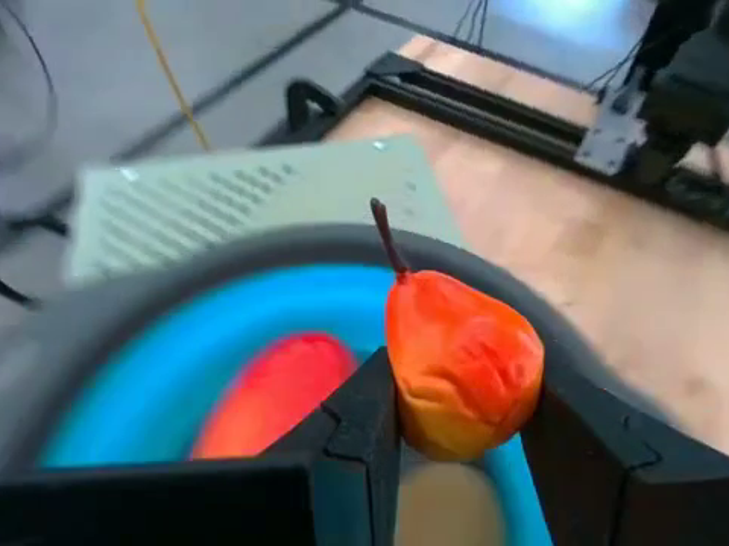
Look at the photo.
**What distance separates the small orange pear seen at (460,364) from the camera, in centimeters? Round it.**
8

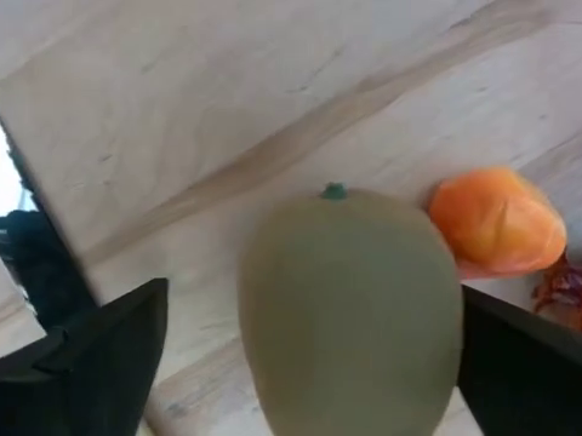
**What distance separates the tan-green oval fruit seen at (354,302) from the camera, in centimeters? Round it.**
8

